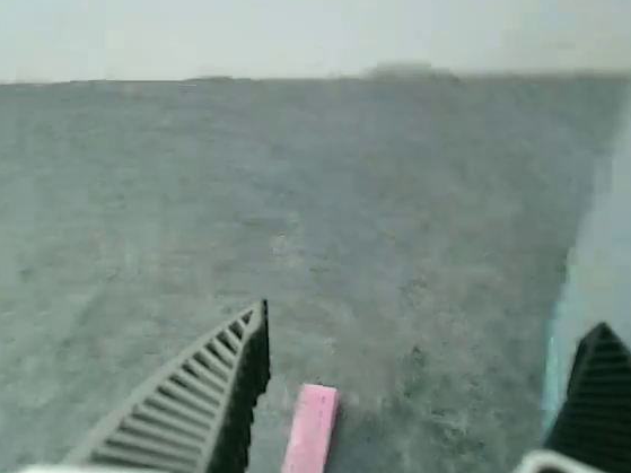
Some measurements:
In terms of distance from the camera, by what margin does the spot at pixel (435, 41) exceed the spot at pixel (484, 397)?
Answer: 19.6 cm.
